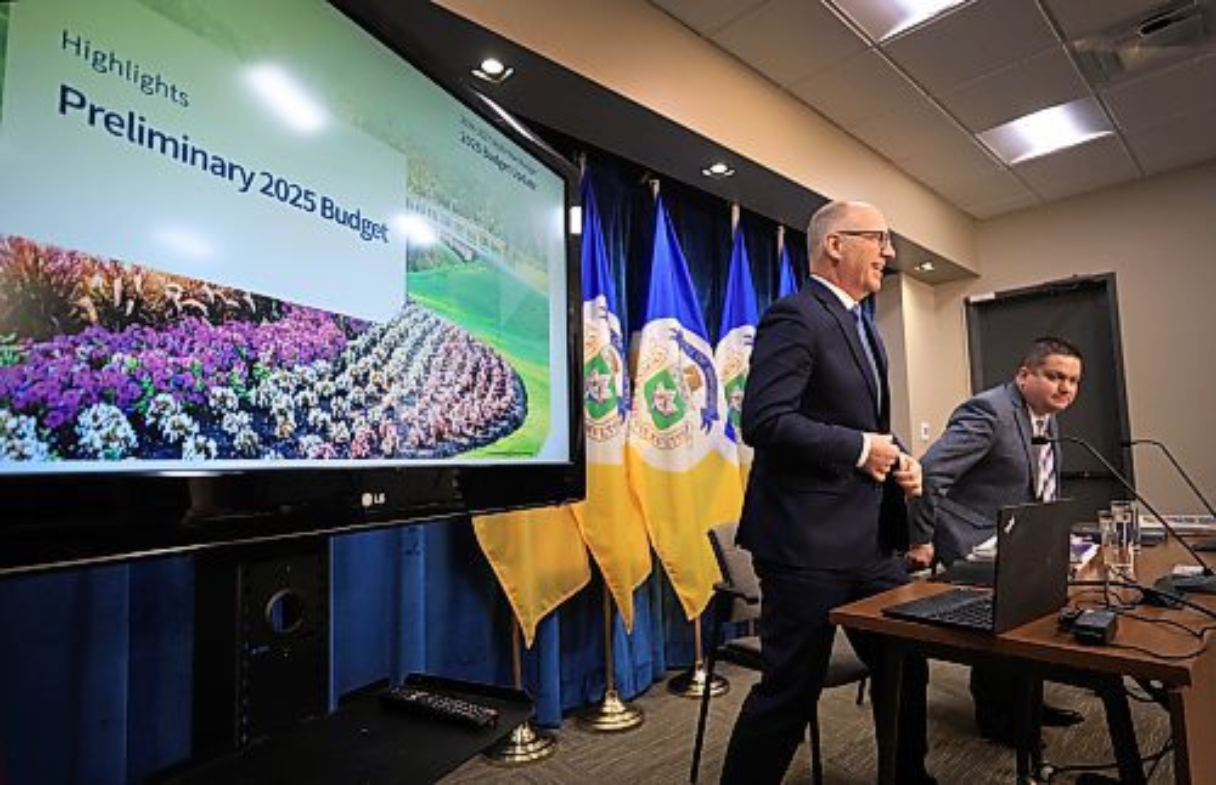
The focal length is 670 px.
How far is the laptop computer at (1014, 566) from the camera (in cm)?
114.6
